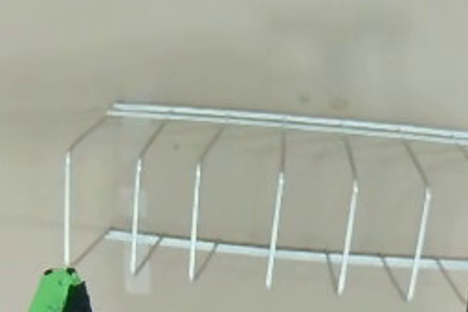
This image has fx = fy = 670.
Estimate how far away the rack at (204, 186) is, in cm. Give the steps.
Actual size ~ 11.2 cm
Edges: (332, 282), (346, 119)
Apparent size = sqrt((346 - 332)**2 + (282 - 119)**2) = 164 px
Distance = focal length * actual size / apparent size = 670 * 11.2 / 164 = 45.8 cm
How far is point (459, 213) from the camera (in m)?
0.43
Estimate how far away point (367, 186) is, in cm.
43.3
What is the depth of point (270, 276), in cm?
43.8
